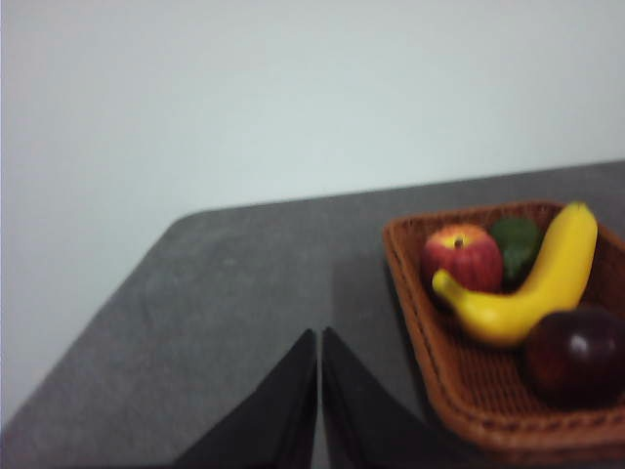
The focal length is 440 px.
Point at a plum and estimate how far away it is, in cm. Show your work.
Position in the image: (574, 354)
Edge pixels: (573, 310), (573, 406)
Apparent size = 406 - 310 = 96 px
Physical size ≈ 5.8 cm
Depth = focal length × physical size / apparent size = 440 × 5.8 / 96 = 26.6 cm
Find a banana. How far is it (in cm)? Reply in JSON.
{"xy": [532, 288], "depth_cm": 34.2}
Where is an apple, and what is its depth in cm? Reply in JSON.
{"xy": [461, 256], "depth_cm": 36.1}
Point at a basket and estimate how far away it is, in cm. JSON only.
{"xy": [444, 386], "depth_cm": 25.3}
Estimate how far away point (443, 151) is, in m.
0.71
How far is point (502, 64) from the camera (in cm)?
65.7
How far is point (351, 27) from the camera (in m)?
0.63
